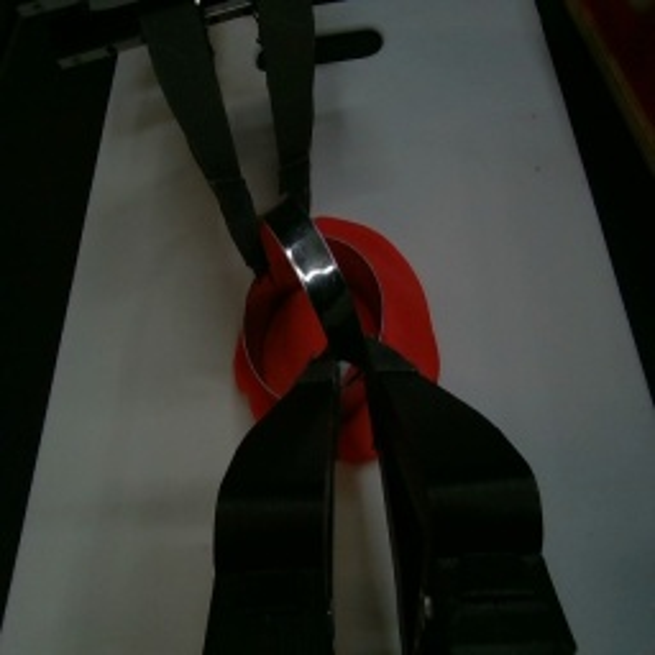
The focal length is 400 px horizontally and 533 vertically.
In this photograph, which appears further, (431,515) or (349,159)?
(349,159)

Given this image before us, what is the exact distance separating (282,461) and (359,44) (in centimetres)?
22.2

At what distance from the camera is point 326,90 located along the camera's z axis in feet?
0.77

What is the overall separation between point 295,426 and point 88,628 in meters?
0.13

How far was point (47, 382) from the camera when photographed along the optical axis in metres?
0.19

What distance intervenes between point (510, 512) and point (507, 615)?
0.01 metres

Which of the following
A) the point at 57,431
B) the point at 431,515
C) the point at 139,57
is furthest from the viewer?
the point at 139,57

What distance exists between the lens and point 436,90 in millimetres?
225

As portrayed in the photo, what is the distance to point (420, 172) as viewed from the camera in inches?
8.24

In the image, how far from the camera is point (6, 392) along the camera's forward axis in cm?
18.8

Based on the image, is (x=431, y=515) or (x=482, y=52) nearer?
(x=431, y=515)

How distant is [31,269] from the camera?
21.0cm

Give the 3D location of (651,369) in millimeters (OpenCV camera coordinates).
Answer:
(139, 14, 170)

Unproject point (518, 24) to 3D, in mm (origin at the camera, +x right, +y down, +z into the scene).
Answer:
(113, -135, 235)

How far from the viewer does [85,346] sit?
0.20m

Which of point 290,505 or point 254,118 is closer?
point 290,505

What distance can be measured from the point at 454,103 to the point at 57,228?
0.23m

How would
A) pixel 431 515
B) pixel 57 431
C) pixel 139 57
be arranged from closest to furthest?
pixel 431 515 → pixel 57 431 → pixel 139 57

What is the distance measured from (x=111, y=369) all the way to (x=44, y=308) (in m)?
0.05

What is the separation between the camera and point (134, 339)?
0.636ft

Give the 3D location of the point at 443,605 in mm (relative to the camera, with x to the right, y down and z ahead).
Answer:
(20, 35, 67)

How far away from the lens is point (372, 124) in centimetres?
22.2

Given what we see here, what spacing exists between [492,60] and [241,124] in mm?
147
